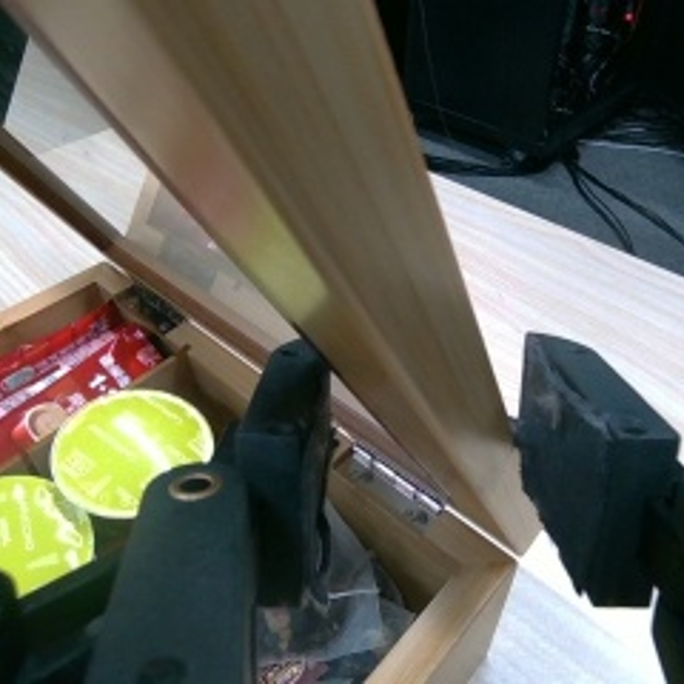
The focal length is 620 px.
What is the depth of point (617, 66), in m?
1.94
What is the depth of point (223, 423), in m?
0.25
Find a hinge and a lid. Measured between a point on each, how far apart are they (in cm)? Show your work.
Hinge: pixel (411, 505), depth ≈ 19.9 cm
Lid: pixel (246, 92), depth ≈ 4.6 cm
Difference across the image ≈ 7.5 cm
Depth difference = 19.9 - 4.6 = 15.3 cm
Distance = sqrt(difference across the image^2 + depth difference^2) = sqrt(7.5^2 + 15.3^2) = 17.0 cm
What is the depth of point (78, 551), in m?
0.20
